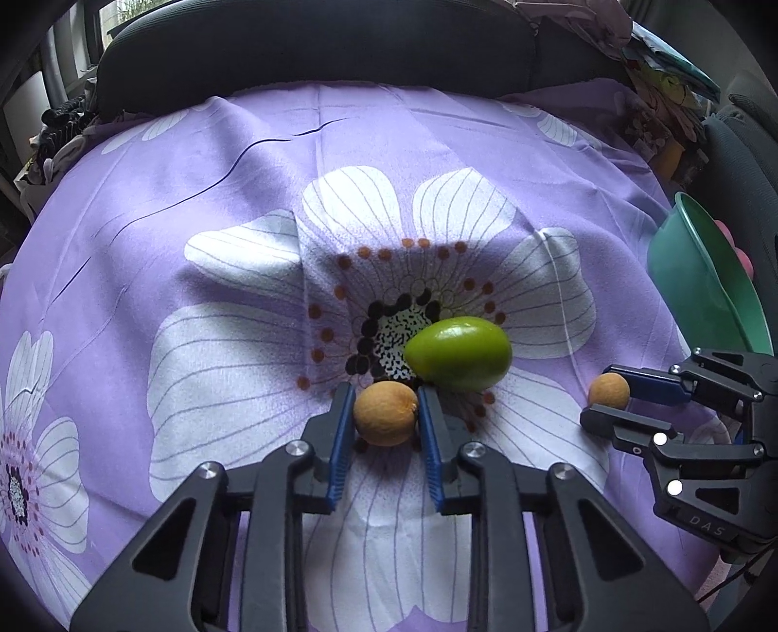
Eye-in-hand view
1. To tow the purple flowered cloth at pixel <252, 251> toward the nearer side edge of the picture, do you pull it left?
yes
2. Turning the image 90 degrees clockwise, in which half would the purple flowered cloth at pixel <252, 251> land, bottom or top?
top
